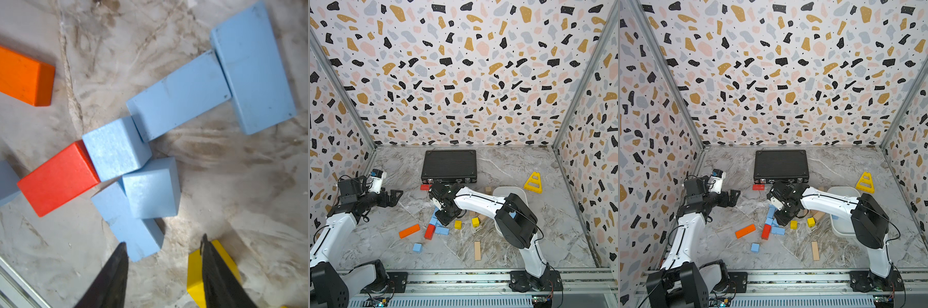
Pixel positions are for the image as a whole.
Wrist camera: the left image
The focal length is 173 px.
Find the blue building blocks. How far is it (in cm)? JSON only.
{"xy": [114, 149], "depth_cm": 10.3}
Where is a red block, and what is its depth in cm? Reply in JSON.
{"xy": [55, 178], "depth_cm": 11.5}
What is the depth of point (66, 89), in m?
0.131
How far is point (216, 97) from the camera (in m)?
0.102
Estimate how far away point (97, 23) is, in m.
0.117
